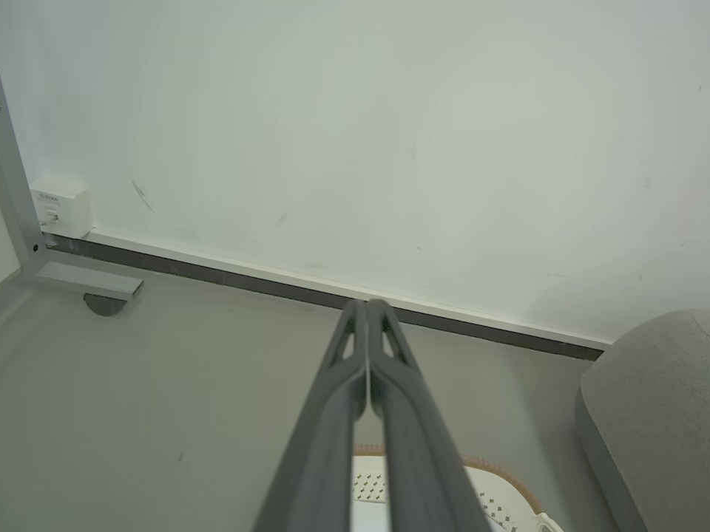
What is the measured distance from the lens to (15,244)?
21.41 inches

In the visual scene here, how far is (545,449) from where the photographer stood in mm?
625

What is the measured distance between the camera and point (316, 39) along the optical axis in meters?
0.526

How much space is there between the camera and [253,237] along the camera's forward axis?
707 millimetres

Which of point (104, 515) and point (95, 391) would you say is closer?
point (104, 515)

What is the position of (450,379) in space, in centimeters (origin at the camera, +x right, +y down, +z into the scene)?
(19.3, 23.0, 71.2)

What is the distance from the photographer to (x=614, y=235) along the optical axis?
67.9cm

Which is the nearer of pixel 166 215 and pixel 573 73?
pixel 573 73

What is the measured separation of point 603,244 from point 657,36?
350 millimetres

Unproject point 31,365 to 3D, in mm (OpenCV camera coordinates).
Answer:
(-495, 152, 530)

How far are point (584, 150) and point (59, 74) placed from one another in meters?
0.855

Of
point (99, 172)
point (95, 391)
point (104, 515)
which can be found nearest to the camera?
point (104, 515)

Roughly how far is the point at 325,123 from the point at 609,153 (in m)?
0.477

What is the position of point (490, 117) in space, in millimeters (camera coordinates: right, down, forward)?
(217, -237, 575)

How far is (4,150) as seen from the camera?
47.6 centimetres

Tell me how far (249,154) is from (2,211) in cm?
37.0

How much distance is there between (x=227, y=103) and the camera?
0.577 m

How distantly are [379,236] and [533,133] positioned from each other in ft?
1.025

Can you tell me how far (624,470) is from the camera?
0.493m

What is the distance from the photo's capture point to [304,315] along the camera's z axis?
2.485ft

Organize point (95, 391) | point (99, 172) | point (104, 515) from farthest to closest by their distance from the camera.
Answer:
point (99, 172) → point (95, 391) → point (104, 515)

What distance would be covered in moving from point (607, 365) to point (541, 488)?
23.3 cm

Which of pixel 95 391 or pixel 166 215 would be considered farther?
pixel 166 215
